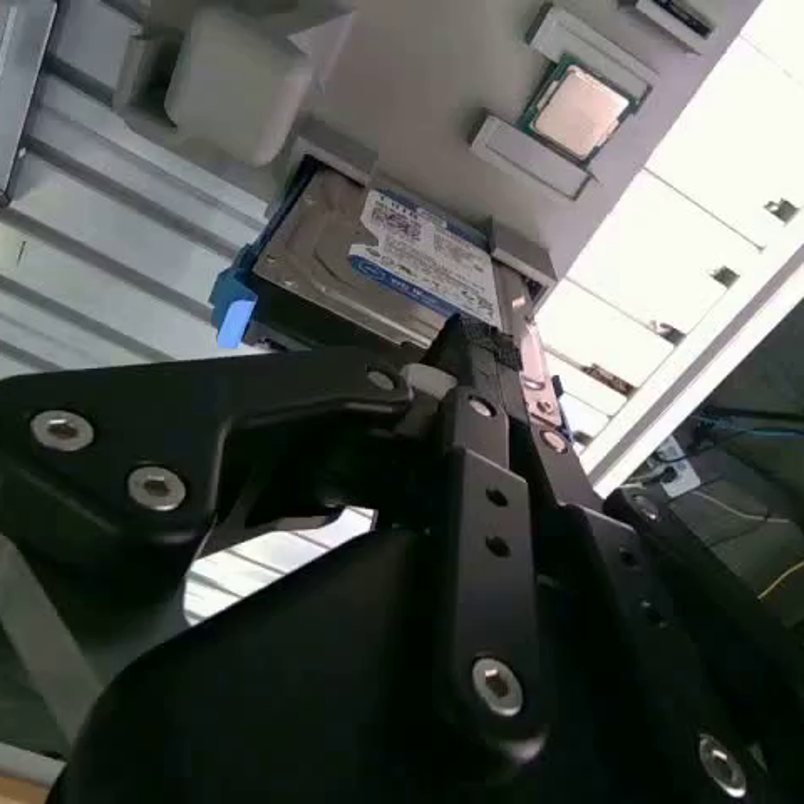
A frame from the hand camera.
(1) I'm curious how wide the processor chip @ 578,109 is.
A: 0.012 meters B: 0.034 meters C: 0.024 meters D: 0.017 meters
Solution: B
